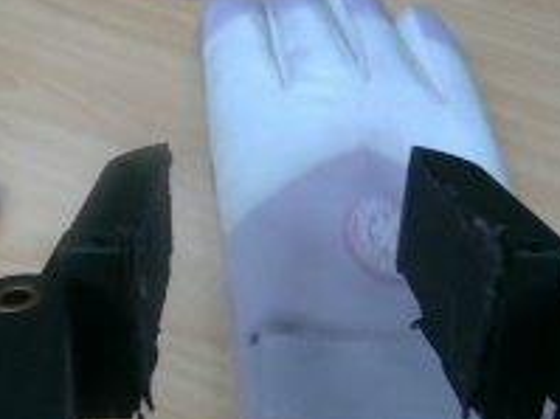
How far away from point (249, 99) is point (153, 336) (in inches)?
6.12

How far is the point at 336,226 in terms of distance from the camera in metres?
0.201

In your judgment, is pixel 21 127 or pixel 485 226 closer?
pixel 485 226

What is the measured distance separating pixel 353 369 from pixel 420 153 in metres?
0.101

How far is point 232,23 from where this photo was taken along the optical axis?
0.815ft

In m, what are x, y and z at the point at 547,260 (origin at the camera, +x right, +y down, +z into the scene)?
(0.030, 0.006, 0.074)

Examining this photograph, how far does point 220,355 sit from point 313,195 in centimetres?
6.7

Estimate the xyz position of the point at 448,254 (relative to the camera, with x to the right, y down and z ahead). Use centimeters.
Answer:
(2.3, 0.6, 8.8)

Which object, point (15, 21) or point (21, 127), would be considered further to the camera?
point (15, 21)

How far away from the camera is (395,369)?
0.185 m

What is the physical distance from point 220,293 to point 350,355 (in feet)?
0.206

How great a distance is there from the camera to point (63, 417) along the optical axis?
0.052 metres

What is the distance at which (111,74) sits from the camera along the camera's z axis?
0.273 meters

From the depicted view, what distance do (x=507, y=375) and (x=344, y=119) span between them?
0.488 ft

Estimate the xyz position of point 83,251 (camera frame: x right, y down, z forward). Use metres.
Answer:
(-0.023, 0.005, 0.071)

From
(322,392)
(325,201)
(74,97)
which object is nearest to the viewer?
(322,392)

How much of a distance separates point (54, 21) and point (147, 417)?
7.56 inches

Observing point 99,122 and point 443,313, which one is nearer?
point 443,313

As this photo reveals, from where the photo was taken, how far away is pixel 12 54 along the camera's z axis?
0.278m

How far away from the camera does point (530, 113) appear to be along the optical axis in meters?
0.270

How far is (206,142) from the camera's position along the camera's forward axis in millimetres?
259

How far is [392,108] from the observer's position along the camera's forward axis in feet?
0.740

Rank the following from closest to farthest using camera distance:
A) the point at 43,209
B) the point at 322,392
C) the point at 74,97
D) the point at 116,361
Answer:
1. the point at 116,361
2. the point at 322,392
3. the point at 43,209
4. the point at 74,97
